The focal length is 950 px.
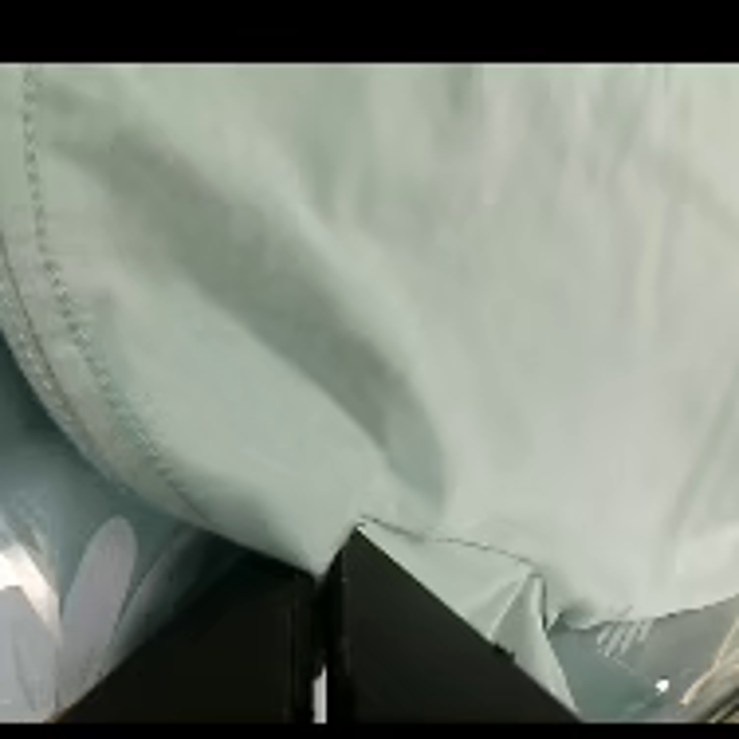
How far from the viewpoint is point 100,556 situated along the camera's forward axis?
0.587 ft

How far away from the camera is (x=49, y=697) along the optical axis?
186 mm

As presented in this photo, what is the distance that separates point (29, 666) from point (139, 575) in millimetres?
27

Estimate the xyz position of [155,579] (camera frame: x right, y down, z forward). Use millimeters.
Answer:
(-44, 44, 193)

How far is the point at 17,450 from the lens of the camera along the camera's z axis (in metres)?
0.155

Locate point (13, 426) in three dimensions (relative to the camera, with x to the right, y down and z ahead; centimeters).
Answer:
(-5.8, 0.9, 15.3)

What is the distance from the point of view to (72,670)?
0.189 m

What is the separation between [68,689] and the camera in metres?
0.190

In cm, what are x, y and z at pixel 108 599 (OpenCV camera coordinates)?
(-5.2, 4.6, 18.6)

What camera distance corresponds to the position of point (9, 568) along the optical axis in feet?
0.539

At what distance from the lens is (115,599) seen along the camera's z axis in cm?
18.7

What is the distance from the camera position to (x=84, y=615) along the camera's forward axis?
18.4 centimetres

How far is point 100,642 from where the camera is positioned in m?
0.191
